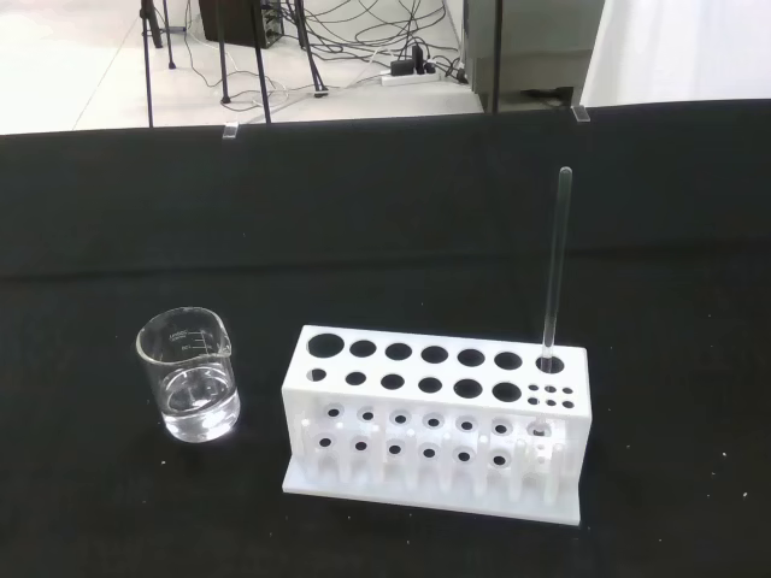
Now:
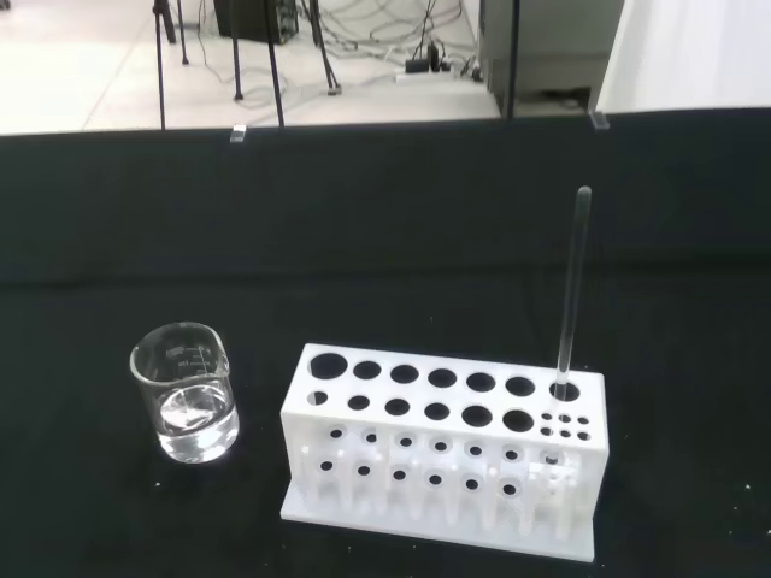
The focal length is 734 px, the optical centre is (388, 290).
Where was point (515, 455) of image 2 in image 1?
[504, 429]
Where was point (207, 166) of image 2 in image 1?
[201, 163]
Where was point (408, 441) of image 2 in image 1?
[403, 418]
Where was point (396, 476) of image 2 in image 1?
[392, 450]
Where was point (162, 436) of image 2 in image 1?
[166, 417]
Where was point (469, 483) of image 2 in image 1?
[461, 455]
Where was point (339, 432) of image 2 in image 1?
[336, 411]
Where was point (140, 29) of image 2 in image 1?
[126, 33]
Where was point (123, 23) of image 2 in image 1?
[109, 27]
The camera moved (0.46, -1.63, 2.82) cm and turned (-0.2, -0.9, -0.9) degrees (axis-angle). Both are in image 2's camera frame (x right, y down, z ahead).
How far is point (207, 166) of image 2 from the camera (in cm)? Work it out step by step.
In image 1: (201, 163)
Lens distortion: small
With the camera's turn undone = (201, 163) rotated by (0.2, 0.9, 0.9) degrees = (215, 158)
Disparity in x = 215 - 207 = 8 px, too small to triangulate
Estimated depth: about 95.0 cm
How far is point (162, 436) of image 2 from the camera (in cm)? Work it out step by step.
In image 1: (166, 417)
Lens distortion: small
With the camera's turn undone = (166, 417) rotated by (0.2, 0.9, 0.9) degrees = (177, 410)
Disparity in y = 410 - 436 = -26 px
Pixels from centre = 410 - 290 = 120 px
Depth = (focal length * move down - pixels from centre * move ahead) / disparity = (734 * (-1.63) - 120 * 2.82) / (-26) = (-1196.42 - 338.4) / (-26) = -1534.82 / (-26) = 59.0 cm
